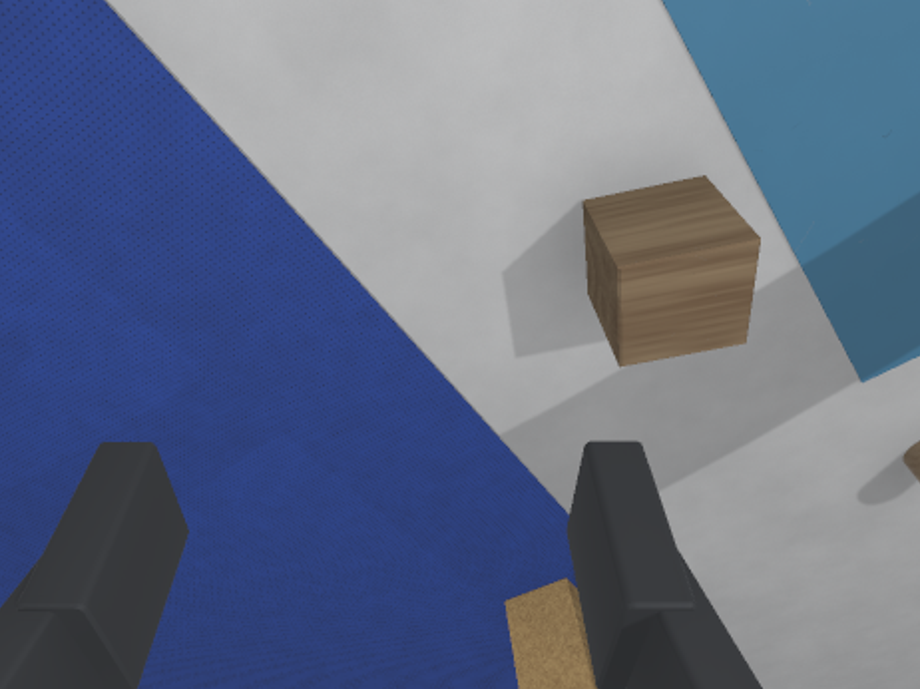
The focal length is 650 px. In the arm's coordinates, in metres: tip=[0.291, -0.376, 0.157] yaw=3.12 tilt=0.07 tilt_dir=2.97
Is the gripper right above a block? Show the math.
Block: pixel (670, 269)
Where the gripper would land: (374, 91)
Error right in the image ~ 0.119 m
Error up in the image ~ -0.057 m
Image right, in the arm's axes = (cos(yaw), sin(yaw)) = (cos(3.12), sin(3.12)) = (-1.000, 0.022)
Image up, in the arm's axes = (-sin(yaw), cos(yaw)) = (-0.022, -1.000)
Move = error right * image right + error up * image up = 0.119 * (-1.000, 0.022) + (-0.057) * (-0.022, -1.000) = (-0.118, 0.060) m
Goal = tip + move = (0.291, -0.376) + (-0.118, 0.060) = (0.173, -0.316) m
Length of the move = sqrt((-0.118)**2 + 0.060**2) = 0.132 m
Lined up (within 0.02 m)? 0.132 >= 0.02, so no
